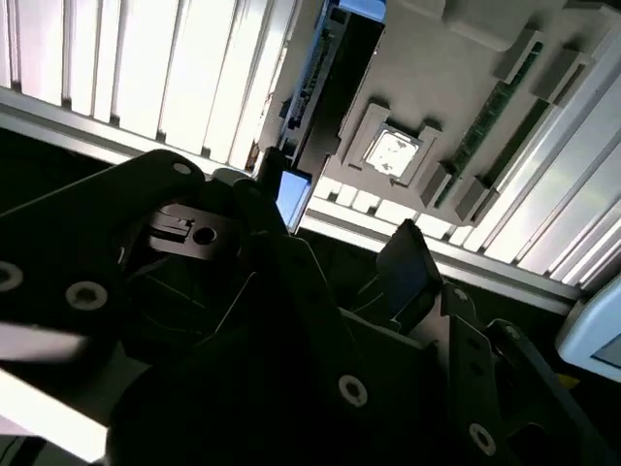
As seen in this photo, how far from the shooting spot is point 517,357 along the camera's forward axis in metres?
0.108

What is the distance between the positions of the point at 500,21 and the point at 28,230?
0.168 meters

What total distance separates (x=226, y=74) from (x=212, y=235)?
0.234m

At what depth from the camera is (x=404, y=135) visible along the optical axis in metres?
0.301

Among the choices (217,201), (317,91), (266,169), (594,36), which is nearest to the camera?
(217,201)

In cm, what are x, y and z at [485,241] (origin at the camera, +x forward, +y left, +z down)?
(37.3, -17.3, 0.9)

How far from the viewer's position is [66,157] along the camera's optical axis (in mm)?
1228

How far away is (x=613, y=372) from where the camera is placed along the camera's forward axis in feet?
1.349

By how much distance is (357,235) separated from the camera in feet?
1.217

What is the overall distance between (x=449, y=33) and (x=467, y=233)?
0.588ft

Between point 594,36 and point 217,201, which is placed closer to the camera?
point 217,201

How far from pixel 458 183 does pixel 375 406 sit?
28.8cm

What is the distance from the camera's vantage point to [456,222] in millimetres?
352

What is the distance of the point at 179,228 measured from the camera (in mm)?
99

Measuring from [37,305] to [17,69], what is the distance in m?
0.341

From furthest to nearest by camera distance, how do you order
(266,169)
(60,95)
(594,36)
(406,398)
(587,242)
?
(587,242) > (60,95) > (594,36) > (266,169) > (406,398)

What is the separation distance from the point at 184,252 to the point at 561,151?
0.338m

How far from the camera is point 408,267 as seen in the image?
135 millimetres

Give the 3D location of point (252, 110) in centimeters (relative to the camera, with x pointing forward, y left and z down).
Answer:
(31.3, 4.5, -9.9)

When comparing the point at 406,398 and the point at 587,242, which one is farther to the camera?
the point at 587,242

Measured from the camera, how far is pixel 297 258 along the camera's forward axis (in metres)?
0.089

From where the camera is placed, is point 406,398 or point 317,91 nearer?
point 406,398

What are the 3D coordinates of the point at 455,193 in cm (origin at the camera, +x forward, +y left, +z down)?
(33.3, -12.8, -3.3)
